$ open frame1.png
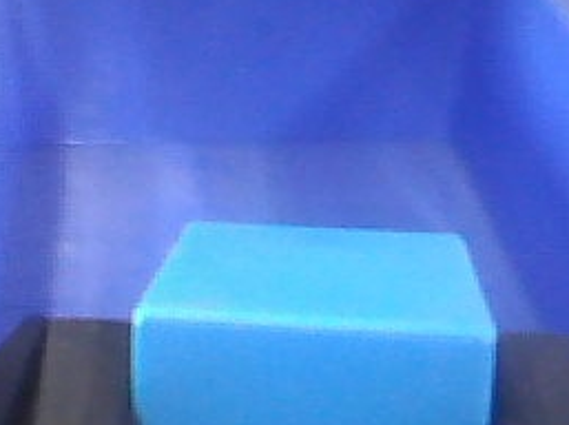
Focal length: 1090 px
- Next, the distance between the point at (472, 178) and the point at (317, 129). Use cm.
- 11.6 centimetres
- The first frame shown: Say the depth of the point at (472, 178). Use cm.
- 73.5 centimetres
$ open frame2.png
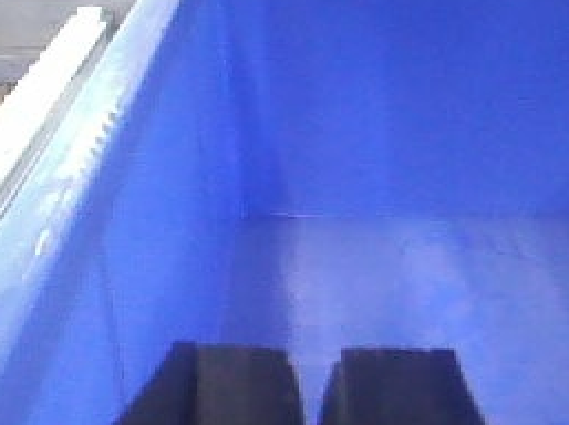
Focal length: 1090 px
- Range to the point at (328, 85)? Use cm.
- 59.4 centimetres
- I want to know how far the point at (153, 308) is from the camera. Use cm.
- 35.8 centimetres
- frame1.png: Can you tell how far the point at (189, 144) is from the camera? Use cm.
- 76.5 centimetres
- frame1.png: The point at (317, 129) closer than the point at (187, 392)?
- no
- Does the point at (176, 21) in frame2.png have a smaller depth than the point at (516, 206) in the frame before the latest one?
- yes
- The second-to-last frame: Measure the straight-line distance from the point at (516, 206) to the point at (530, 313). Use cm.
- 6.7 centimetres
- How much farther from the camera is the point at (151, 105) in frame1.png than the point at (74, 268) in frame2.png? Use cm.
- 49.0 centimetres
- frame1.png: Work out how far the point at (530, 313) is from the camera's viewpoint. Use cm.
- 62.8 centimetres
